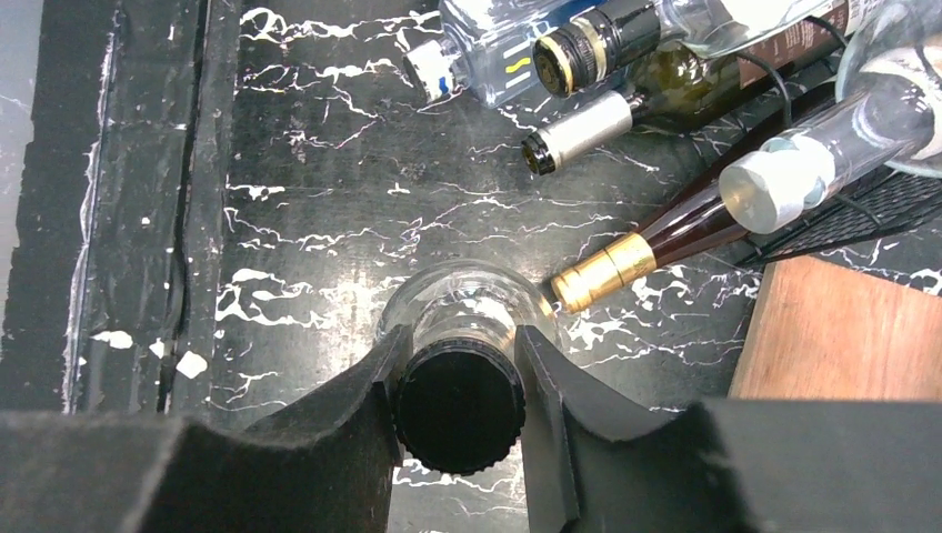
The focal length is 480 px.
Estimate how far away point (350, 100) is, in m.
0.369
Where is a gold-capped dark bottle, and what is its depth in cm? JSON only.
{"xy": [691, 227], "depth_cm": 30.4}
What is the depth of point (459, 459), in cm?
10.0
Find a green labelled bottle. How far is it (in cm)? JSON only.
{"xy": [681, 89], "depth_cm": 30.1}
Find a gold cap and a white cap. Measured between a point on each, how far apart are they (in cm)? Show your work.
Gold cap: at (622, 263), depth ≈ 30.3 cm
White cap: at (427, 61), depth ≈ 29.5 cm
Offset in the image plane ≈ 17.4 cm
Depth offset = 30.3 - 29.5 = 0.8 cm
Straight-line distance = √(offset in the image plane² + depth offset²) = √(17.4² + 0.8²) = 17.4 cm
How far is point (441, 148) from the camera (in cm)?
36.6
